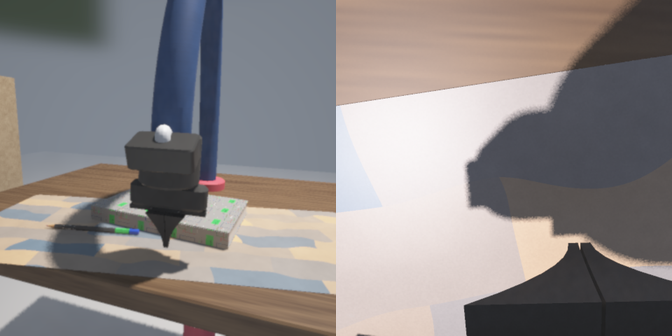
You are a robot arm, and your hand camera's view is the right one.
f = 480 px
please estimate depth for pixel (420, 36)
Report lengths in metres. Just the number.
0.124
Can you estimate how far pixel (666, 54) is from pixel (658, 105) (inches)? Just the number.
0.5
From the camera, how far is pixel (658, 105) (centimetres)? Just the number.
12.7
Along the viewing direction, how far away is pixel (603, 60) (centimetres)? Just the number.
12.4
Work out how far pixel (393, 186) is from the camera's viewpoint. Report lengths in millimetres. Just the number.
138
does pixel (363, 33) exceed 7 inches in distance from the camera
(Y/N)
N
